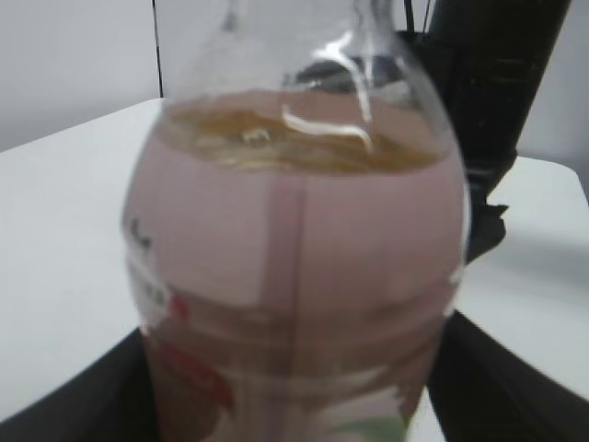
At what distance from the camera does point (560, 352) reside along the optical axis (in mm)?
261

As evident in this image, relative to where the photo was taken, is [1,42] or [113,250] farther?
[1,42]

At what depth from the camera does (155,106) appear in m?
0.645

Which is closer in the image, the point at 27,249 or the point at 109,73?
the point at 27,249

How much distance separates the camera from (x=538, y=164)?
1.686ft

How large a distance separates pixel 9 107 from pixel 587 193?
26.24 inches

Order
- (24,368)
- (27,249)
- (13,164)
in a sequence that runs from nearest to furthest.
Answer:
(24,368)
(27,249)
(13,164)

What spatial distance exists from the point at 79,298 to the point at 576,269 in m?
0.342

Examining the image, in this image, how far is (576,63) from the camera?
487 millimetres

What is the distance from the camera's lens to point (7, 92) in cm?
51.2

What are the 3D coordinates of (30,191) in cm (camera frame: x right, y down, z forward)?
(-23.1, -1.3, 40.0)

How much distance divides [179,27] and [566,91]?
0.500m

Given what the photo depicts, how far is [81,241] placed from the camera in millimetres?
335

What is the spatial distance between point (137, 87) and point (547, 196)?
0.554 meters

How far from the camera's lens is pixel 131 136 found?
1.757ft

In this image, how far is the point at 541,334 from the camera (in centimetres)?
27.3

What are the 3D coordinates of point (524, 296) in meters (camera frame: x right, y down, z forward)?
(0.153, 0.061, 0.304)

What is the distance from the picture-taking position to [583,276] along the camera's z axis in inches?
12.84

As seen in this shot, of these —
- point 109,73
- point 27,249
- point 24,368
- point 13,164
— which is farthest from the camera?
point 109,73

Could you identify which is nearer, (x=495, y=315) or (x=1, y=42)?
(x=495, y=315)

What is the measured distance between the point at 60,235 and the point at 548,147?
51.8cm

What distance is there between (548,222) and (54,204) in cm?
42.0

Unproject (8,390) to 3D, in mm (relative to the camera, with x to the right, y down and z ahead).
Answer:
(-137, 89, 219)
